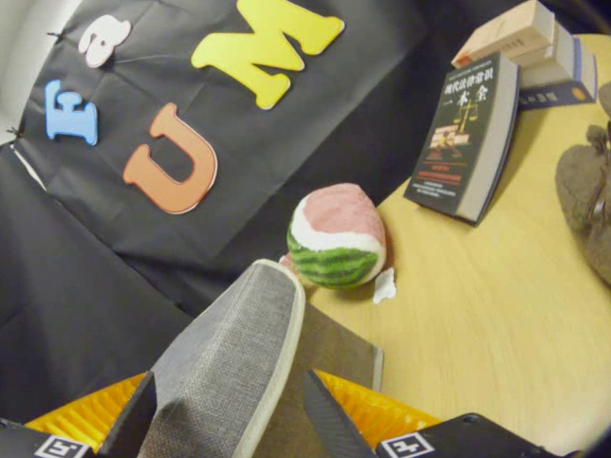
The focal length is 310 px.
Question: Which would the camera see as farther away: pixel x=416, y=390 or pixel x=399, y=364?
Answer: pixel x=399, y=364

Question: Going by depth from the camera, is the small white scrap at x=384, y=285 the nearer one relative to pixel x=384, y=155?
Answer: yes

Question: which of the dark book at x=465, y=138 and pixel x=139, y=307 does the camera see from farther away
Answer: pixel x=139, y=307

